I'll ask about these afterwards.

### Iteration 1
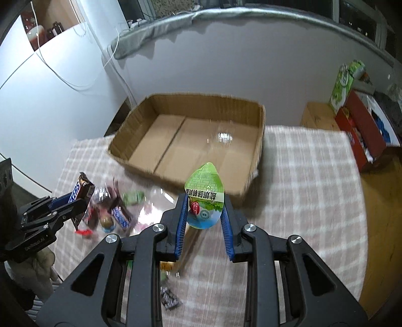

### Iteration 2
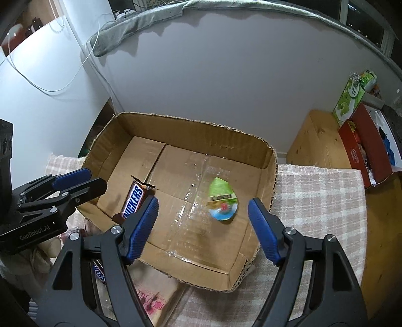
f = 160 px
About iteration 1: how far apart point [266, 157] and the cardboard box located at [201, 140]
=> About 123 mm
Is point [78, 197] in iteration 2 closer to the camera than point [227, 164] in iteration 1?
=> Yep
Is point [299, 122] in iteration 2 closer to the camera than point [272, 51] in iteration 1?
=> Nope
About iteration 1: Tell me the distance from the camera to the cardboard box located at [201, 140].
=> About 292 mm
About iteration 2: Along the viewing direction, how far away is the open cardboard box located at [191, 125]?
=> About 201 mm
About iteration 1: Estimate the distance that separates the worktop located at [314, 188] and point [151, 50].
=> About 719 mm
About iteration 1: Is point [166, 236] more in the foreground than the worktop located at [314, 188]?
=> Yep
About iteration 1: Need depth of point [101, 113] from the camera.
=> About 580 mm
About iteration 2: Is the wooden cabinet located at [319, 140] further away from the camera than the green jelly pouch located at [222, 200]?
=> Yep
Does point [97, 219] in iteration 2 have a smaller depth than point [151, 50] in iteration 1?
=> Yep
